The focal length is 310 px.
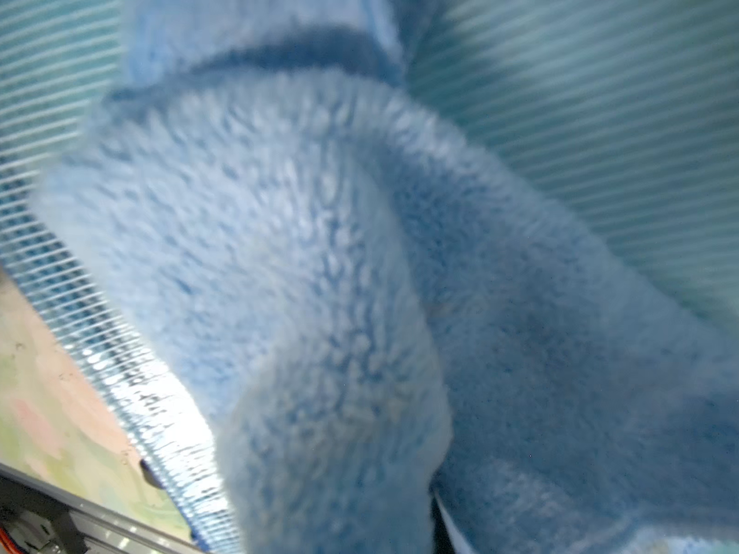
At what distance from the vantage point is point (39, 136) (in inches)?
3.44

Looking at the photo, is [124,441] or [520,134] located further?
[124,441]

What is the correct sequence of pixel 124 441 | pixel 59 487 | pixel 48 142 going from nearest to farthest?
pixel 48 142 < pixel 124 441 < pixel 59 487

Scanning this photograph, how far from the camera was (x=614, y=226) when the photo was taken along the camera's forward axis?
0.230ft

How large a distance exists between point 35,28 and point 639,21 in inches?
5.05

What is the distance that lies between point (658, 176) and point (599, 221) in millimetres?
14

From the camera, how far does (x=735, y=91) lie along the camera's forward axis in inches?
2.16

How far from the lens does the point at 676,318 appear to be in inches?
2.87

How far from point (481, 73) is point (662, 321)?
0.233ft

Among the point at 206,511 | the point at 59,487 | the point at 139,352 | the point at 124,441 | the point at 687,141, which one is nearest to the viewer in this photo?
the point at 687,141

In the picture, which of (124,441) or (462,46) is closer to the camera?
(462,46)

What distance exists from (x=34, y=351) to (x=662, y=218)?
25.6cm

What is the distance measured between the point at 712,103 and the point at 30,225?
0.567 ft

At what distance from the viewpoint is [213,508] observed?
14.4 centimetres

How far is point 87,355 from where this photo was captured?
122mm

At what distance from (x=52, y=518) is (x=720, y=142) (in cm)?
37.6

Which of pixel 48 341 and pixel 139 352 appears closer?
pixel 139 352

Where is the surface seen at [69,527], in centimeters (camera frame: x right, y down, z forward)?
(-21.3, 16.8, 23.2)

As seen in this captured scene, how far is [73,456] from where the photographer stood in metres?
0.20

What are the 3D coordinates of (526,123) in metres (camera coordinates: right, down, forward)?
(0.034, -0.031, 0.066)

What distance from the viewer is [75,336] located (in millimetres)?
119

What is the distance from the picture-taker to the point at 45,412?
187 mm

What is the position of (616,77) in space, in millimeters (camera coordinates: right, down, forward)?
(50, -37, 60)
